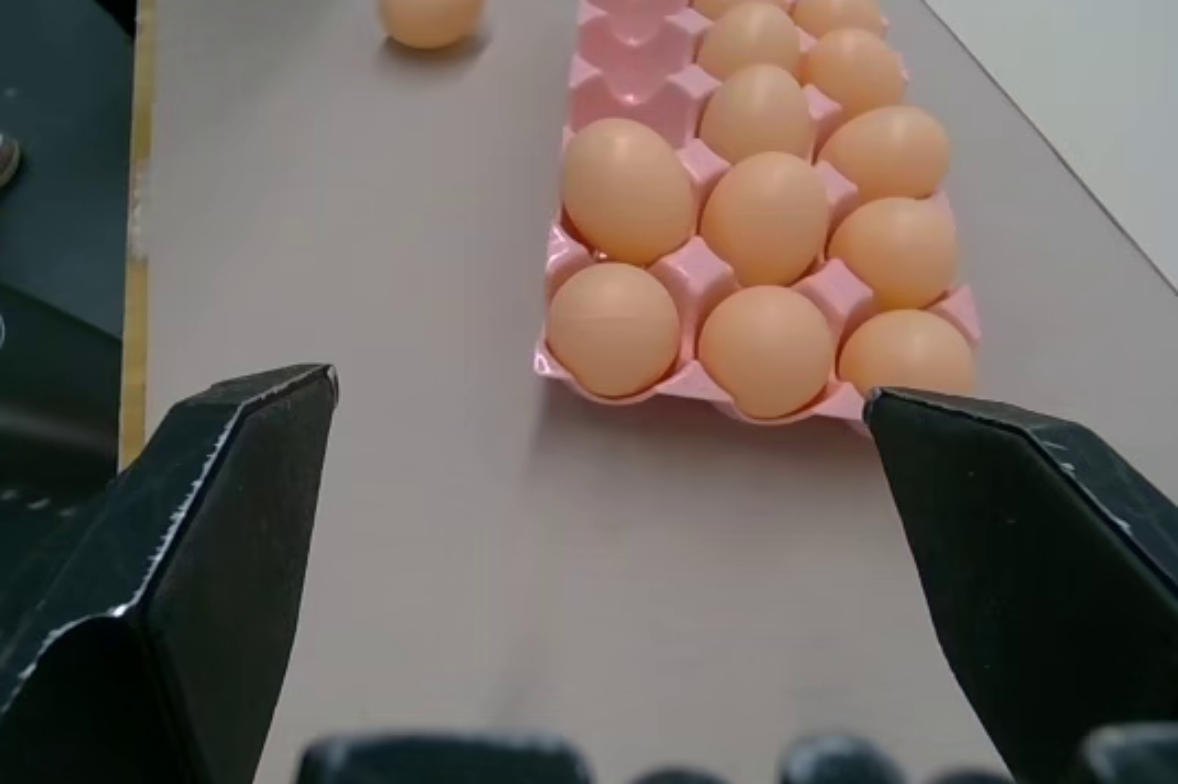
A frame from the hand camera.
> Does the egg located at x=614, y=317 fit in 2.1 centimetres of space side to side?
no
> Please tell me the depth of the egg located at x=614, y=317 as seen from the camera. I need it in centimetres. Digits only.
24.2
